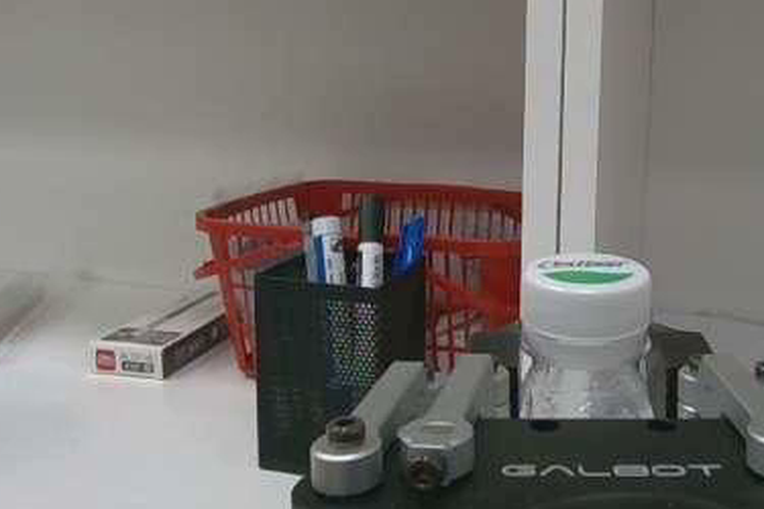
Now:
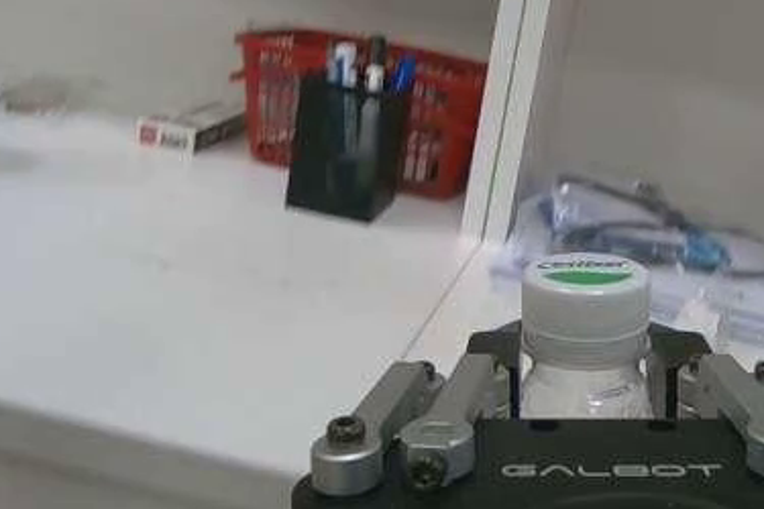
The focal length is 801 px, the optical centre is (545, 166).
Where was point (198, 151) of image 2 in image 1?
[172, 373]
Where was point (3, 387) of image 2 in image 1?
out of view
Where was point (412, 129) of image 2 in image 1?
[438, 314]
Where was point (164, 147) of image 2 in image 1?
[126, 375]
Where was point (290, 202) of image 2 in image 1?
[261, 462]
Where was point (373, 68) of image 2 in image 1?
[366, 247]
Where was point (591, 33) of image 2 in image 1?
[677, 135]
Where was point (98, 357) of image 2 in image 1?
out of view
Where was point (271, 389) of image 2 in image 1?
out of view
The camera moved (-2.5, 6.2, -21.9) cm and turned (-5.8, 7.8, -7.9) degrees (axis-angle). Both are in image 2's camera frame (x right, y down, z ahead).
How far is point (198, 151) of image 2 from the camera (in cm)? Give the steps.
Match in image 1: (172, 373)
Lens distortion: small
With the camera's turn undone = (172, 373) rotated by (5.8, -7.8, 7.9) degrees = (17, 238)
Parallax in x = 17 − 198 = -181 px
Pixels from centre = 17 − 545 = -528 px
Depth = (focal length × move right − pixels from centre × move ahead) / parallax = (801 × (-2.5) − (-528) × (-21.9)) / (-181) = (-2002.5 − 11563.2) / (-181) = -13565.7 / (-181) = 74.9 cm
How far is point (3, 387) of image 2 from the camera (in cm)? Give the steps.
Match in image 1: out of view, so can't triangulate
Estimated depth ≈ 35.2 cm
